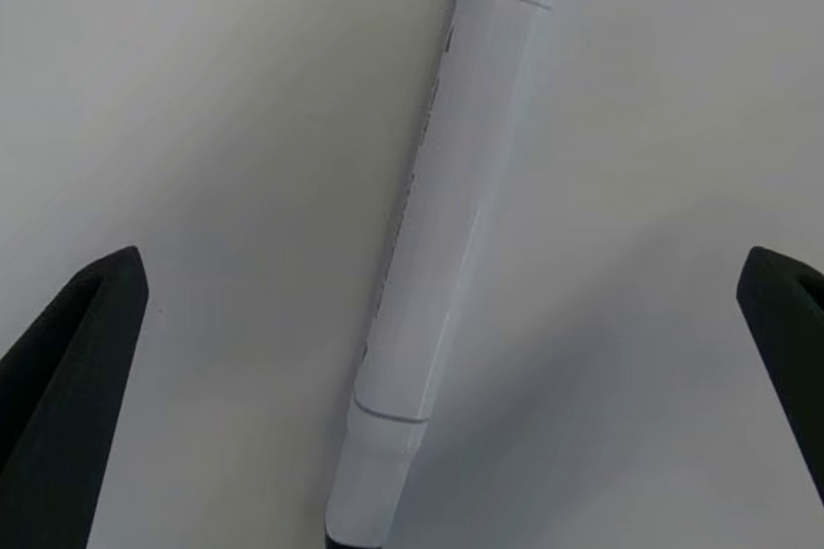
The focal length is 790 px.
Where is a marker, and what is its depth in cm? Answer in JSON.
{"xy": [442, 215], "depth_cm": 14.6}
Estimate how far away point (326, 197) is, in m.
0.157
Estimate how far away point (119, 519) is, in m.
0.177
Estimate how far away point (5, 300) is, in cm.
15.9
